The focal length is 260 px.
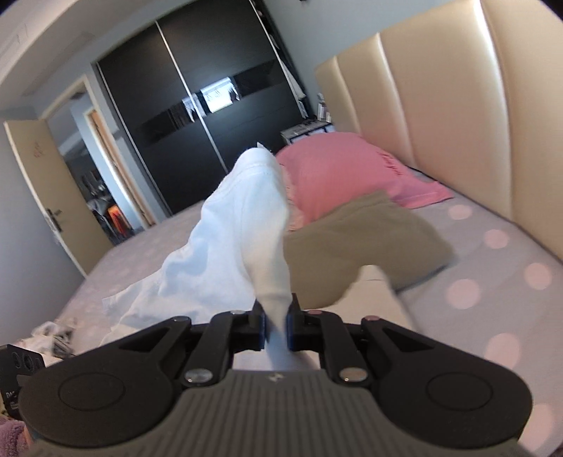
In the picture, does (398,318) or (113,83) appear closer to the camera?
(398,318)

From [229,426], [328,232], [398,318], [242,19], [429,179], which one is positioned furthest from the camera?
[242,19]

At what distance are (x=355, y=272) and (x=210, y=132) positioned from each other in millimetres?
2412

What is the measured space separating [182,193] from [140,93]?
1.26 metres

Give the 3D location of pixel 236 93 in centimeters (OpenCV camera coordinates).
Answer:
(-40.4, -146.9, 235.5)

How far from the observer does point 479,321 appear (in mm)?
351

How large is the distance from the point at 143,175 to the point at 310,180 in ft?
7.84

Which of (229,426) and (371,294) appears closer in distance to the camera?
(229,426)

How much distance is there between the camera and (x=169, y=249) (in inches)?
50.73

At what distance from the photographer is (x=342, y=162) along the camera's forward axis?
0.84 meters

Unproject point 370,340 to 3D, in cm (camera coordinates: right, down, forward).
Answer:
(3.0, 3.2, 7.6)

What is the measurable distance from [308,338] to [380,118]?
1.07 meters

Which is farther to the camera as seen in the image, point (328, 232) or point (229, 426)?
point (328, 232)

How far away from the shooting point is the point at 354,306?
0.43 meters

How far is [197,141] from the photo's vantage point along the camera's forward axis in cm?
249.7

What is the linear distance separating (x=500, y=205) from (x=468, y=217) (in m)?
0.10

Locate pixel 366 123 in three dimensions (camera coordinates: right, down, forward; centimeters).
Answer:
(40.6, -52.7, 107.6)

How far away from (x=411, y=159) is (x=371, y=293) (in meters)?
0.67

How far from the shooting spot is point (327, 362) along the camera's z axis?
6.4 cm

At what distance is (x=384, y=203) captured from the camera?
66.4 centimetres

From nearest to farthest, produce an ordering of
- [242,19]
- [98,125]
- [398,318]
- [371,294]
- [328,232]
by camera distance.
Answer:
[398,318] → [371,294] → [328,232] → [242,19] → [98,125]

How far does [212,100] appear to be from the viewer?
93.05 inches

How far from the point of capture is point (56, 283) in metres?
1.74
